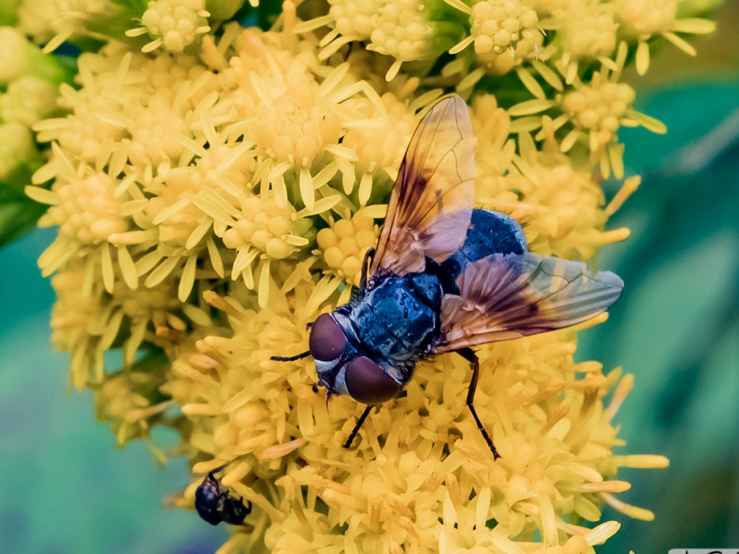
Prompt: Depth estimate for the yellow flower at x=591, y=116, please. I need it in inches.
Response: 2.3 inches

Prompt: Quick check: how far is the yellow flower at x=591, y=116 from the tachinid fly at x=443, y=277 in inches?
Response: 0.4 inches

Prompt: Please verify whether the lens is less than 5.2 inches from the point at x=216, y=219. True or false?
Response: true

Prompt: Judge whether the tachinid fly at x=443, y=277 lies more than 1 inch away from the camera. True or false?
Response: true

Prompt: Give an estimate of the distance between the point at x=519, y=455 and the point at x=273, y=82. I need it in inches.
Response: 0.7 inches

Prompt: Estimate the distance between the camera and the point at x=522, y=5. I need it in inches.
Response: 2.2 inches

